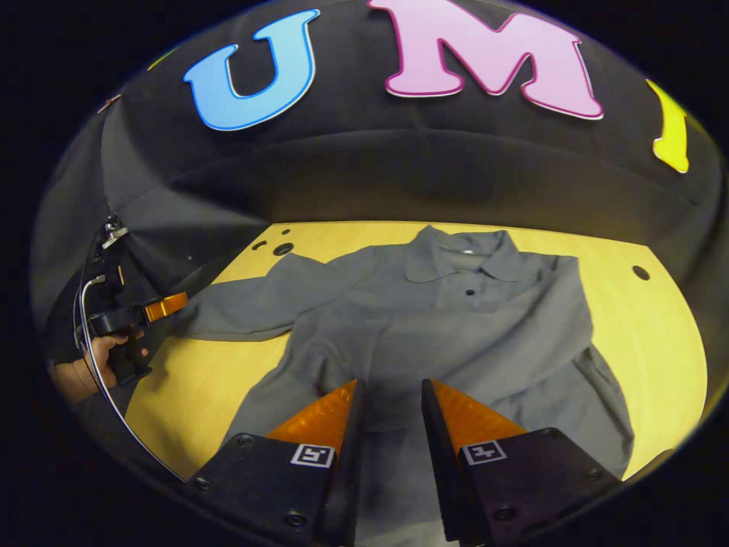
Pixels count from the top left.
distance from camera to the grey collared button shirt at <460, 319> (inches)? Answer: 12.6
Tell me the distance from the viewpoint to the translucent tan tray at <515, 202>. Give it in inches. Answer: Not in view.
